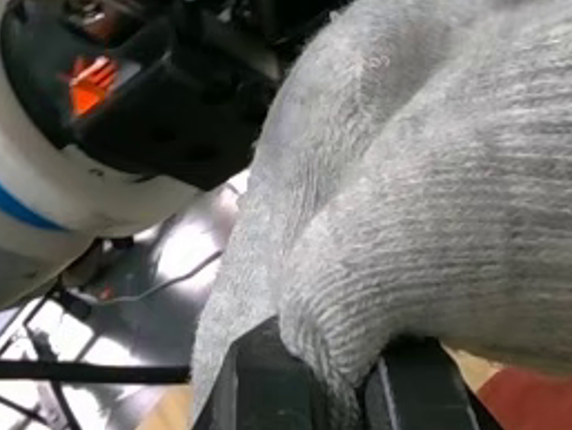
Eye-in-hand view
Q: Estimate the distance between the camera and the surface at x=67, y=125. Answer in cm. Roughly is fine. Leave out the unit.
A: 17
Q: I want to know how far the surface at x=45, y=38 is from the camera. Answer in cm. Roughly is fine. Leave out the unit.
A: 16
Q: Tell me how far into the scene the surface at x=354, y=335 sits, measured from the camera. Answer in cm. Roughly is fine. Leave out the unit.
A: 8
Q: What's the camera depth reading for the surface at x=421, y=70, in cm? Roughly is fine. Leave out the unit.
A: 10
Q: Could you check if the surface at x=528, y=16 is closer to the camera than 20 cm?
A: yes
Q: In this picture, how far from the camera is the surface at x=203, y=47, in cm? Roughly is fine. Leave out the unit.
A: 14
